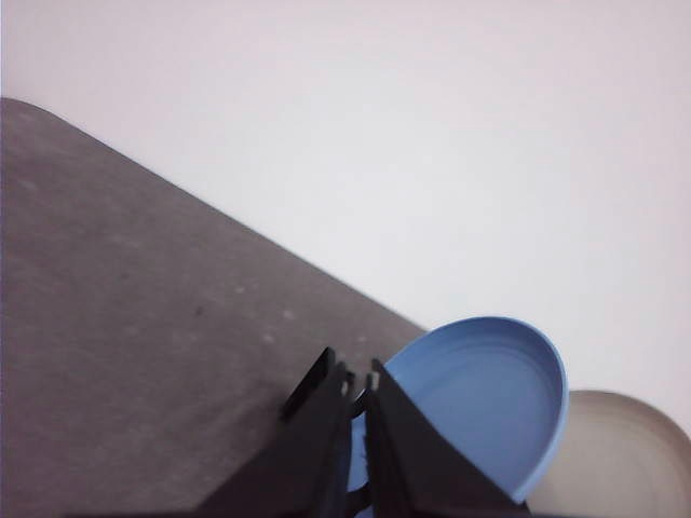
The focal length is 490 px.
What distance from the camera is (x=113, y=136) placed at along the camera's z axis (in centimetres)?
70.5

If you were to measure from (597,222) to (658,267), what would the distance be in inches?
5.36

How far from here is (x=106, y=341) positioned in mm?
389

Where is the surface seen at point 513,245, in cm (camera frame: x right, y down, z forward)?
(24.6, -2.0, 78.4)

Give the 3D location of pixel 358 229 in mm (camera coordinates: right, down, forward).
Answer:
(-1, -45, 767)

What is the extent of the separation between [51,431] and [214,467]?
0.11m

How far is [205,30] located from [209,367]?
46.7cm

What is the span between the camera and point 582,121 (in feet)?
2.36

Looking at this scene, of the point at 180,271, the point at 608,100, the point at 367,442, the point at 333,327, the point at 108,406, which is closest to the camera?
the point at 367,442

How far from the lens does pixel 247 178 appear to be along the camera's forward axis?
0.73m

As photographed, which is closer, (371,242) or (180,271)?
(180,271)

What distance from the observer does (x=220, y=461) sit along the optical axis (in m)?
0.35

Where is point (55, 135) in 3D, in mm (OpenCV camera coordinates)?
(-394, -160, 640)

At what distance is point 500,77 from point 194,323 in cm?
52.6

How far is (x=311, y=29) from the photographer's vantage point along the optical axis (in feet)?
2.18

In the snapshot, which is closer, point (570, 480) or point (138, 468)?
point (138, 468)

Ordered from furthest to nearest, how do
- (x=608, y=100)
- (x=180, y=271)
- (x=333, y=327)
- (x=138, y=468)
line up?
(x=608, y=100) > (x=333, y=327) > (x=180, y=271) > (x=138, y=468)

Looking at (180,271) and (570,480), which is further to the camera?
(180,271)

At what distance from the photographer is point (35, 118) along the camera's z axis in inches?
25.55

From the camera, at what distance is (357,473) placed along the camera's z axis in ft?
1.26

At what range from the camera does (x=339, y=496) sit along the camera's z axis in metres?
0.09

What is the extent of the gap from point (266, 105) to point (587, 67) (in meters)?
0.46

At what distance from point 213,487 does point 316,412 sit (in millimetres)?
284
